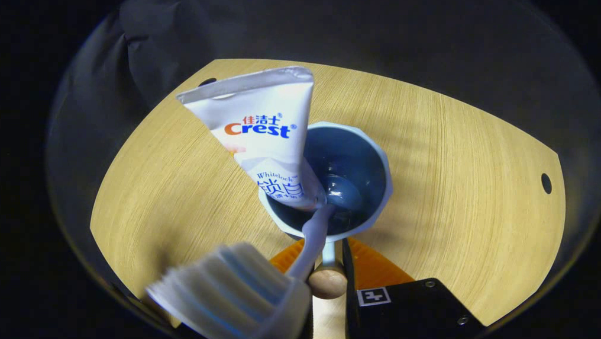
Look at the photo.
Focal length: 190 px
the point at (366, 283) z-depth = 0.074 meters.
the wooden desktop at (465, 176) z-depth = 0.199 meters.
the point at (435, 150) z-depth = 0.226 meters.
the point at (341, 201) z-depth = 0.180 meters.
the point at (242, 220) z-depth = 0.235 meters.
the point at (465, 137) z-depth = 0.226 meters.
